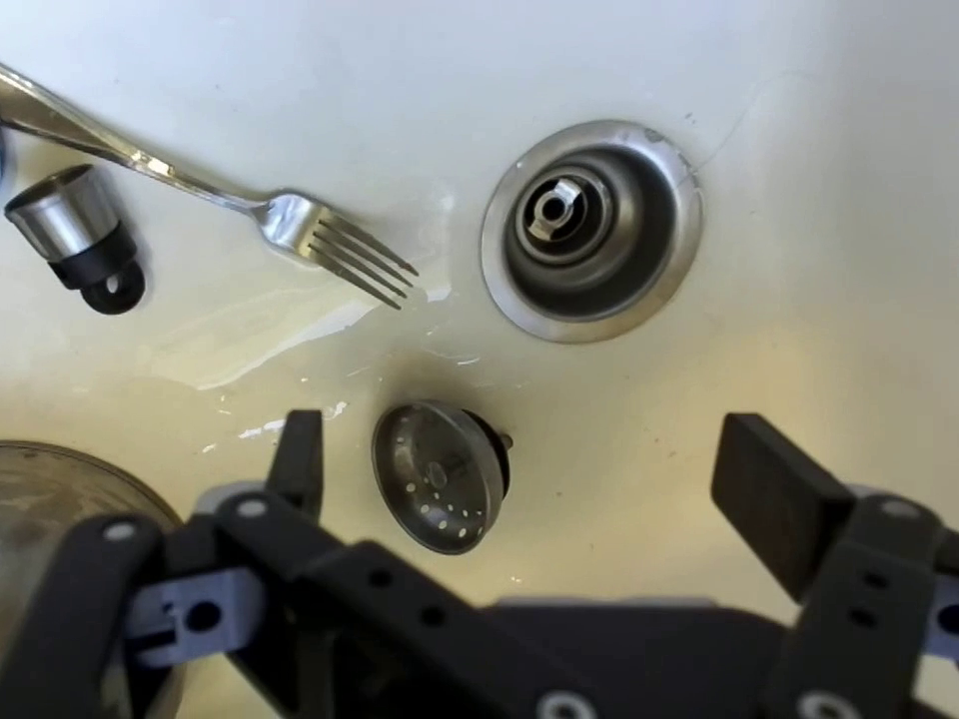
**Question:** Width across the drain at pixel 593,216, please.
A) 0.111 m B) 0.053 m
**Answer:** A

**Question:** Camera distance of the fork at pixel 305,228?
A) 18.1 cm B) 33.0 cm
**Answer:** B

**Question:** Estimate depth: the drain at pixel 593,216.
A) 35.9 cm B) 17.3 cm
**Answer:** A

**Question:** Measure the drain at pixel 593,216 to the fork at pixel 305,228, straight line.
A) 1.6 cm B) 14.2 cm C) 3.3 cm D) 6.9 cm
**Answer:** B

